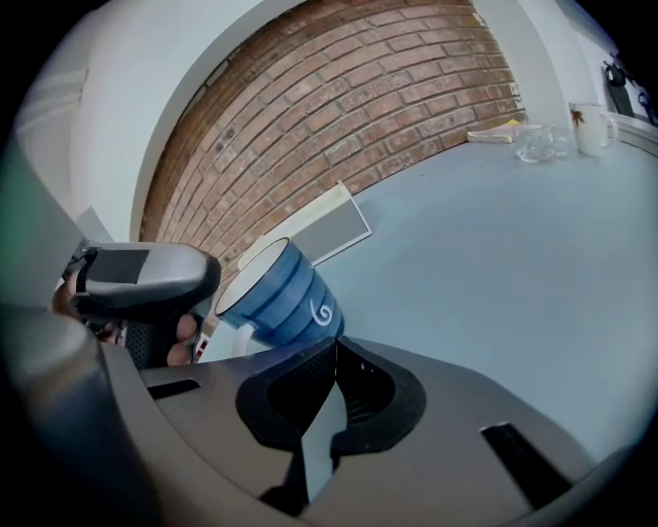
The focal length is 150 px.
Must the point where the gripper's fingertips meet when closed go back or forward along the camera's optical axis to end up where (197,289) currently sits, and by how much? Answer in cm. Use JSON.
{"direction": "back", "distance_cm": 4.6}

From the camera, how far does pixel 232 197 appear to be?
52.7cm

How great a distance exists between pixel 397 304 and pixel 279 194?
0.546m

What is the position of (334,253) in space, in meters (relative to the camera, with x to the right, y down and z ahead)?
(-0.002, -0.015, 0.254)

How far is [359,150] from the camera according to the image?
42.0 centimetres

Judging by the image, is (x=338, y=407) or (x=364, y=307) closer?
(x=338, y=407)

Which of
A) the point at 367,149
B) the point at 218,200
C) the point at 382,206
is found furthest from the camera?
the point at 218,200

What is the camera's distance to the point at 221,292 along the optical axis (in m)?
0.886

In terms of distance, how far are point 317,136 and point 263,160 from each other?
19.9 centimetres

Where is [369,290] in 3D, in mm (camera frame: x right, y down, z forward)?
(36, 30, 160)

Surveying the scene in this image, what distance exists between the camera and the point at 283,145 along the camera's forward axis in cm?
42.1

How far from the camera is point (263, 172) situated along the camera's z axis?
1.549 ft

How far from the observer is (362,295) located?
0.527ft

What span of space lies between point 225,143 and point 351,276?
2.117 feet

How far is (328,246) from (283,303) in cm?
15.5

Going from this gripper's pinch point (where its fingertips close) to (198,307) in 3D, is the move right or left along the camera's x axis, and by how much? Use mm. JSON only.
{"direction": "left", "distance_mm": 71}

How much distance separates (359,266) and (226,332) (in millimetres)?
321

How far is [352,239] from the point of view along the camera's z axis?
0.240 metres

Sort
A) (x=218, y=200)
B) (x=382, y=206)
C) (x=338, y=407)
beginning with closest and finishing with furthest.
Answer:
(x=338, y=407), (x=382, y=206), (x=218, y=200)

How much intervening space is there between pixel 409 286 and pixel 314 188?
48.0 cm

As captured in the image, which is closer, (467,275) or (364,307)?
(467,275)

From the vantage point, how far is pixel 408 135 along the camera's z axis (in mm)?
375

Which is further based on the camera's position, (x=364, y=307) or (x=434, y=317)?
(x=364, y=307)

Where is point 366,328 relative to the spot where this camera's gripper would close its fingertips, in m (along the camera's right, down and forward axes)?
(0.034, 0.005, 0.023)

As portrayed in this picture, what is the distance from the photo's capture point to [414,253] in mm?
161

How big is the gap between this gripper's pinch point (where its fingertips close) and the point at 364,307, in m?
0.056

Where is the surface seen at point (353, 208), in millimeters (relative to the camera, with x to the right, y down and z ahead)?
(25, -78, 214)
